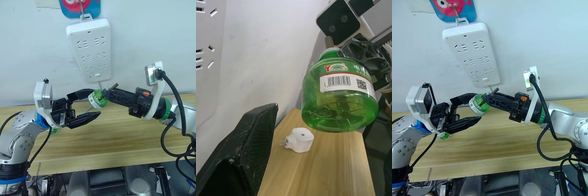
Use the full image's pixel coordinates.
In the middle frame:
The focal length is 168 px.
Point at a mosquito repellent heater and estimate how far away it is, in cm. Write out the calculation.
Pixel: (298, 139)
Edges: (294, 151), (303, 127)
Apparent size = sqrt((303 - 294)^2 + (151 - 127)^2) = 26 px
Physical size: about 7.1 cm
Depth = focal length * physical size / apparent size = 168 * 7.1 / 26 = 45.9 cm
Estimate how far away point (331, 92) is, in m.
0.10
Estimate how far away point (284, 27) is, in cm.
35.6
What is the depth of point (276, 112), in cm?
10.3
